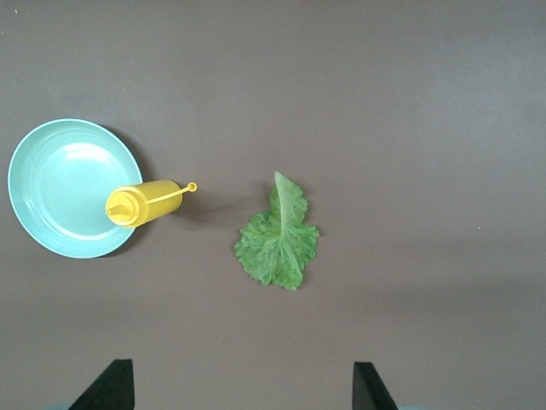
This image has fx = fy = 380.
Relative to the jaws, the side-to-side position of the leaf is 21 millimeters right.
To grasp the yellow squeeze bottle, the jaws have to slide left.
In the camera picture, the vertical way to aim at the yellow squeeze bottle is up.
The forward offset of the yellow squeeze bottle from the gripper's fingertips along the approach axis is 249 millimeters.
